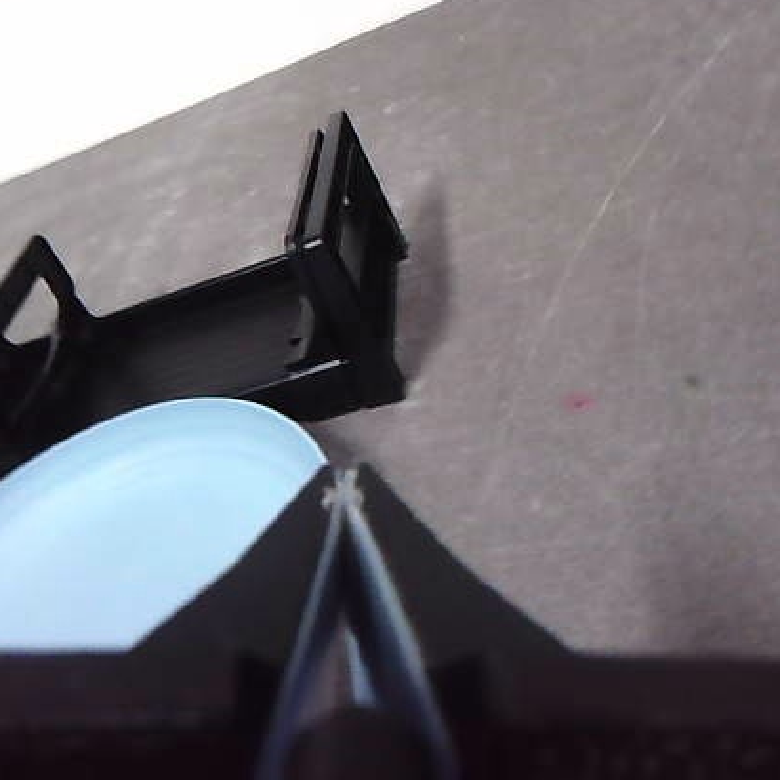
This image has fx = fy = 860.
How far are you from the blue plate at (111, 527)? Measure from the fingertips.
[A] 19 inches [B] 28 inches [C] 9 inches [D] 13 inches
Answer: C
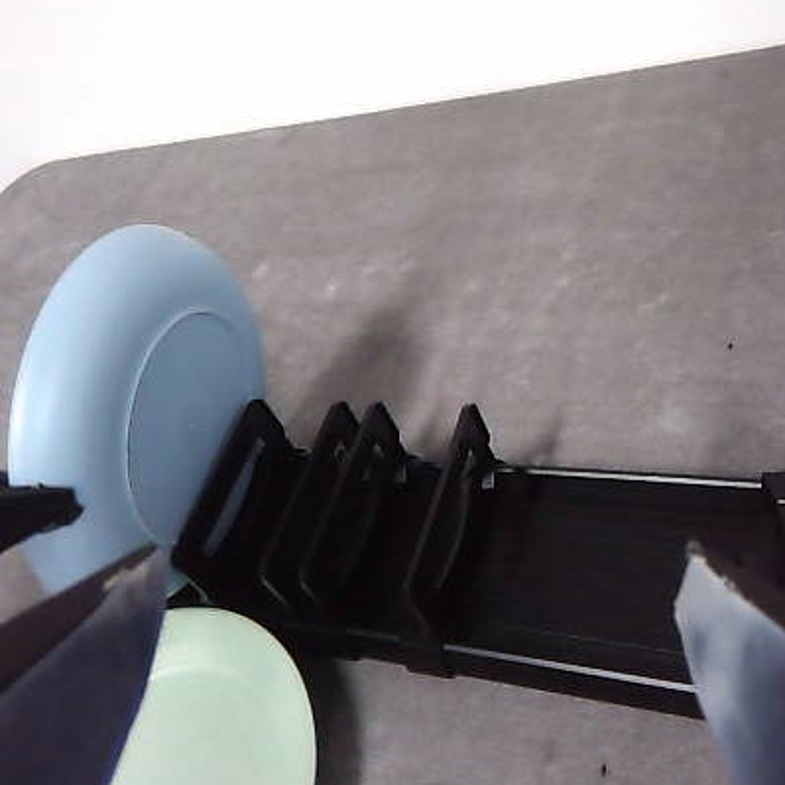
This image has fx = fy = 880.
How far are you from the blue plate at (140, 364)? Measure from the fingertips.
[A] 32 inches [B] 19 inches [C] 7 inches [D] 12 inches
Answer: D
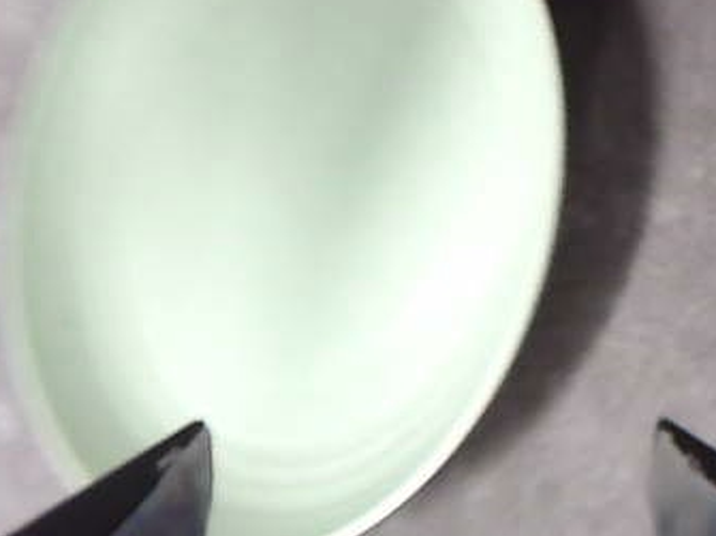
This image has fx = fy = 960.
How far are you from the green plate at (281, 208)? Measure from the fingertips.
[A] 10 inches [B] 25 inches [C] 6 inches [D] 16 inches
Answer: C
